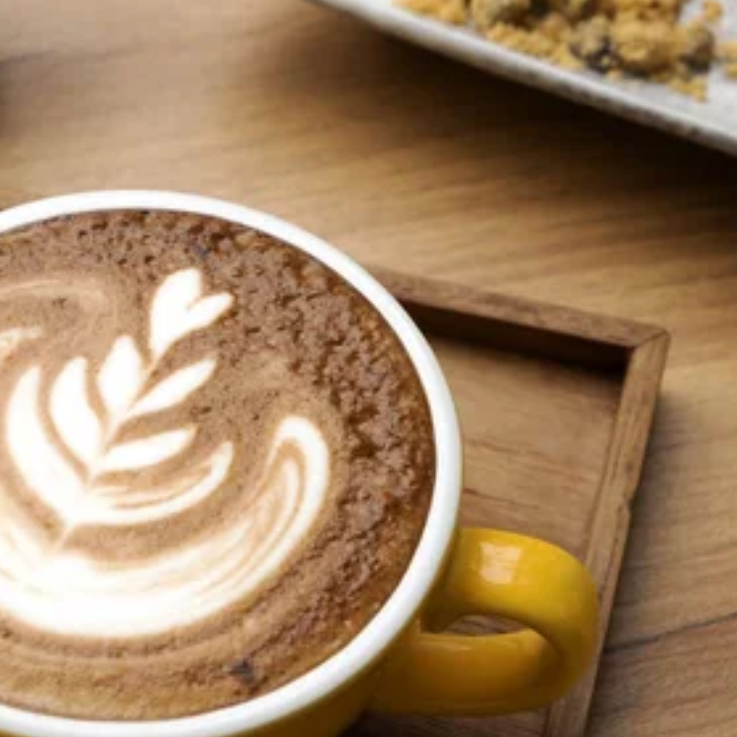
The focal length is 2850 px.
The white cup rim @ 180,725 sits four hundred thirty-three millimetres from the camera.
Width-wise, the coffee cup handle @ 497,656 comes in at twenty-eight millimetres.
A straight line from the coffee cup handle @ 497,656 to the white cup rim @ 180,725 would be sixty millimetres long.
